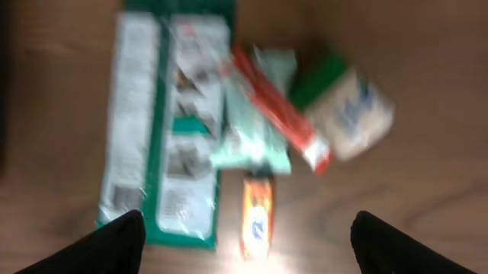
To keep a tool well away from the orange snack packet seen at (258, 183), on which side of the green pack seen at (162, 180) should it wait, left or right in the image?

left

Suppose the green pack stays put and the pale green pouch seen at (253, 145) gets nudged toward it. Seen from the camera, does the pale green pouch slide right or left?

left

